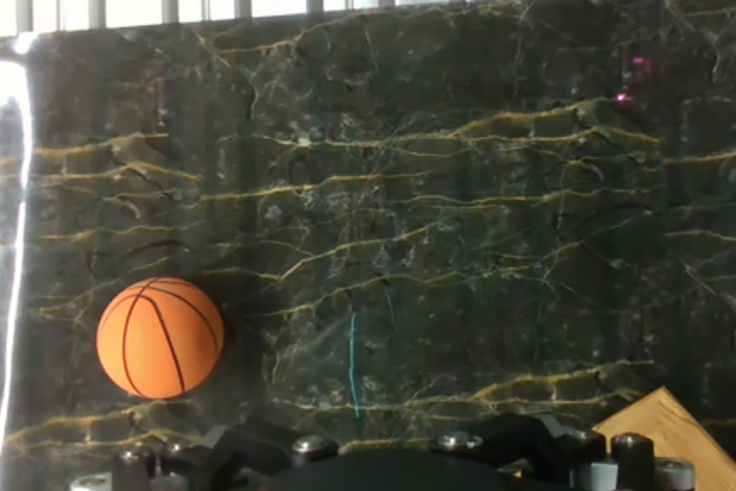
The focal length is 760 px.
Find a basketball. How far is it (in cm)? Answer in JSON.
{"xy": [161, 325], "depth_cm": 36.4}
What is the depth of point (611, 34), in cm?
42.6
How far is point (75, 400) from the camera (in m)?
0.419
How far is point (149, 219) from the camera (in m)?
0.421
